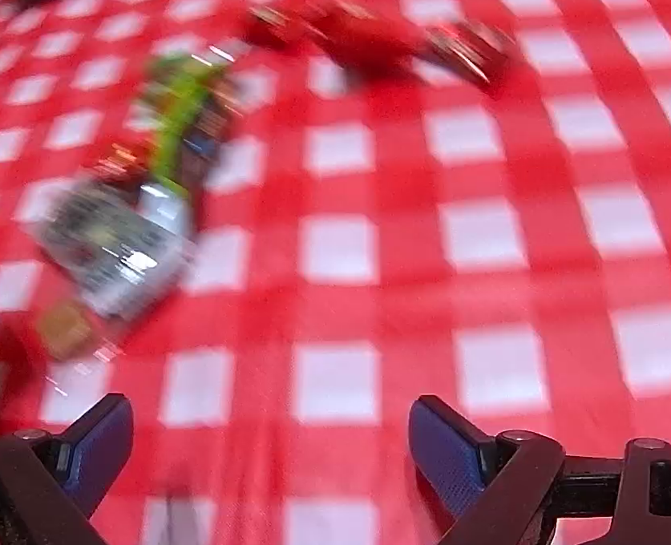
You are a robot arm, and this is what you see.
Depth comparison between the spot at pixel <207, 22> and the spot at pixel <524, 347>: which is farther? Answer in a sentence.
Answer:
Of the spot at pixel <207, 22> and the spot at pixel <524, 347>, the more distant from the viewpoint is the spot at pixel <207, 22>.
Estimate the distance between the camera and the spot at pixel <462, 124>. Answer in a sentence.
Answer:
As far as I can tell, the spot at pixel <462, 124> is 26.1 centimeters from the camera.
which is nearer, the spot at pixel <171, 210> or the spot at pixel <612, 271>
Answer in a sentence.
Answer:
Looking at the spot at pixel <171, 210> and the spot at pixel <612, 271>, the camera sits closer to the spot at pixel <612, 271>.
Where along the depth axis is the spot at pixel <553, 340>, counting from the camera? Answer in a sentence.
Answer:
In this image, the depth of the spot at pixel <553, 340> is roughly 19.7 centimeters.
I'd like to know the distance between the spot at pixel <524, 347> and the spot at pixel <462, 124>. Answer in a sentence.
Answer:
The actual distance between the spot at pixel <524, 347> and the spot at pixel <462, 124> is close to 11.1 centimeters.
So how far away from us is the spot at pixel <367, 184> in this picture? Answer in a sentence.
Answer:
Seen from the camera, the spot at pixel <367, 184> lies at a depth of 25.0 centimeters.
Please estimate how far the spot at pixel <612, 271> lies from the spot at pixel <171, 210>. Answer in a sentence.
Answer:
The segment joining the spot at pixel <612, 271> and the spot at pixel <171, 210> has a length of 18.2 centimeters.
